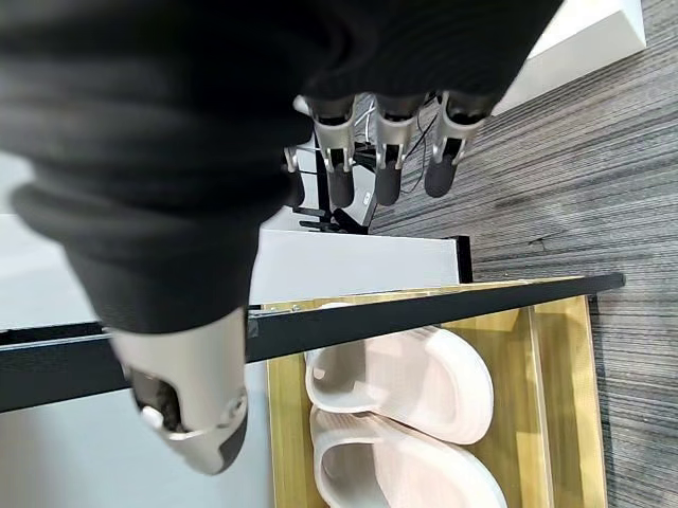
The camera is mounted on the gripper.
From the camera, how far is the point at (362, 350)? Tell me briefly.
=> Roughly 334 mm from the viewpoint.
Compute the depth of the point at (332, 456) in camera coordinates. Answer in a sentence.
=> Its depth is about 310 mm.
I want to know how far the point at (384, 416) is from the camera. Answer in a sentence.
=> I'd say 311 mm.
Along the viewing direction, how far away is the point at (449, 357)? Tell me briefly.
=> 245 mm from the camera.
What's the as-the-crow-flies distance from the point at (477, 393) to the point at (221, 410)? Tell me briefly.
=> roughly 216 mm
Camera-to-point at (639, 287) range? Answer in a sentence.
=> The point at (639, 287) sits about 493 mm away.
